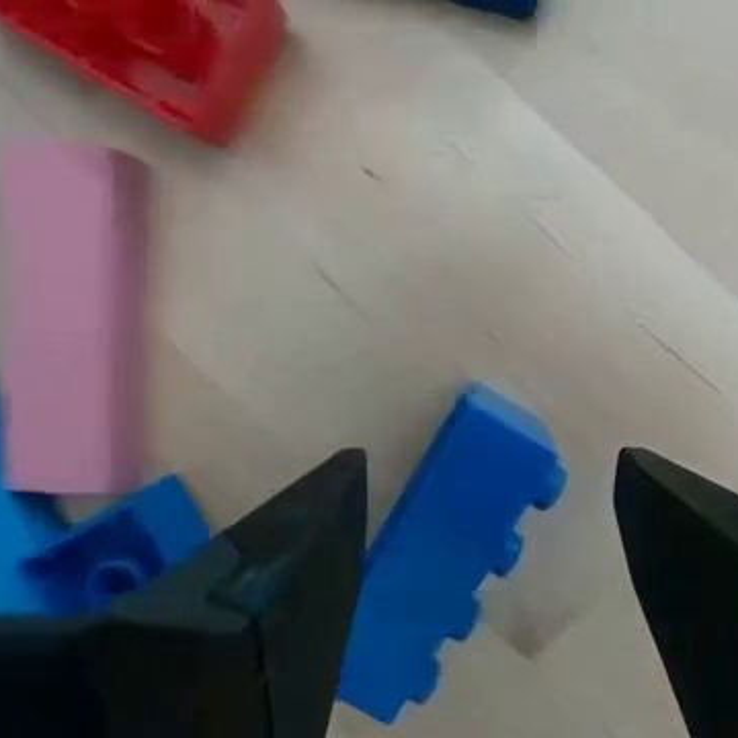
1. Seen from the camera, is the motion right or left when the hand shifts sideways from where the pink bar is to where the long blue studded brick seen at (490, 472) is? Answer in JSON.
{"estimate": "right"}
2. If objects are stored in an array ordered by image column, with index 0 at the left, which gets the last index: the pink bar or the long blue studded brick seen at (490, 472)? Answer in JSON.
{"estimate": "the long blue studded brick"}
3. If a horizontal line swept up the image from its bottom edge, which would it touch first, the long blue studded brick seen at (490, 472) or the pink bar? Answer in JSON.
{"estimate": "the long blue studded brick"}
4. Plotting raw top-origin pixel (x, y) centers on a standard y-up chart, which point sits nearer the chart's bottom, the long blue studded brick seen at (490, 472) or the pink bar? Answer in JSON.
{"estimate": "the pink bar"}
